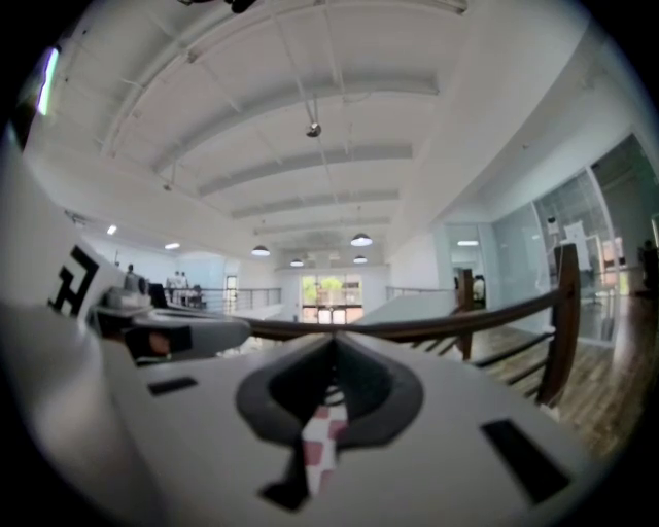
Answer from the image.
deeper of the surface at 212,238 and the surface at 419,329: the surface at 212,238
the surface at 394,225 vs the surface at 461,280 nearer camera: the surface at 461,280
far object the surface at 332,251 vs the surface at 381,125: the surface at 332,251
